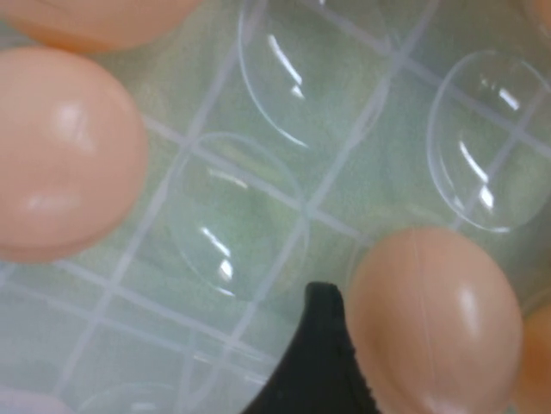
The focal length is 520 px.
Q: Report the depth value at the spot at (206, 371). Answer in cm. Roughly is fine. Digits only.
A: 17
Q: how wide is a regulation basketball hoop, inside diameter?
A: 18 inches, about 46 cm
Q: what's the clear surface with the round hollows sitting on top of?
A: a pale surface with grid lines
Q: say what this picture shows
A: A close-up of brownish-pink eggs in a clear tray with round hollows, with a dark finger-like part poking in from the bottom edge.
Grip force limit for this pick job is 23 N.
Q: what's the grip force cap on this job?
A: 23 N
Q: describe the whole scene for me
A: Several smooth, peach-brown eggs sit in a clear plastic holder, and some of its round hollows are empty. A pale greenish surface with whitish grid lines shows through the plastic. A dark, blurry part, probably a gripper finger, reaches up from the bottom edge beside one egg.
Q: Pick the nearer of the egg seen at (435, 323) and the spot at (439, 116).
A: egg seen at (435, 323)
